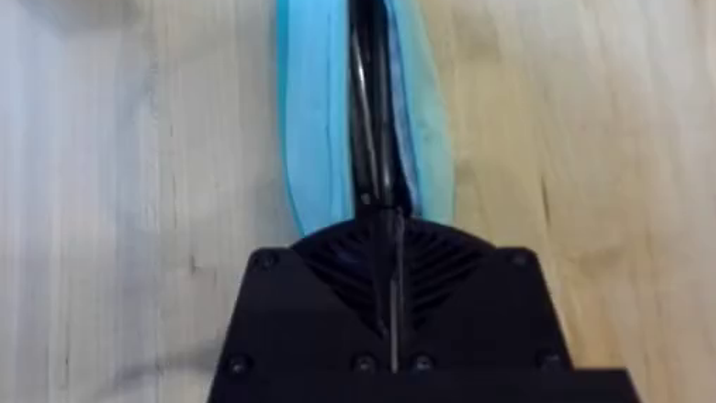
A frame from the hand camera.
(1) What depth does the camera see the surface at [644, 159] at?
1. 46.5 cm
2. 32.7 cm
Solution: 2
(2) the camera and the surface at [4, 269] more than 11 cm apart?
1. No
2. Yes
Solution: 2
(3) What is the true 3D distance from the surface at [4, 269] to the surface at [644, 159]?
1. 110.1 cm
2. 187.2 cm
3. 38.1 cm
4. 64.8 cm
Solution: 3
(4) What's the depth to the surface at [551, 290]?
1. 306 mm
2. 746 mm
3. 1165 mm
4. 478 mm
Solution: 1
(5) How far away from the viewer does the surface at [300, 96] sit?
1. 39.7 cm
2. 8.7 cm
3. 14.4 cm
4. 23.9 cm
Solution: 4
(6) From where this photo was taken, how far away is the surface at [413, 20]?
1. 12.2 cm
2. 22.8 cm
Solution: 2
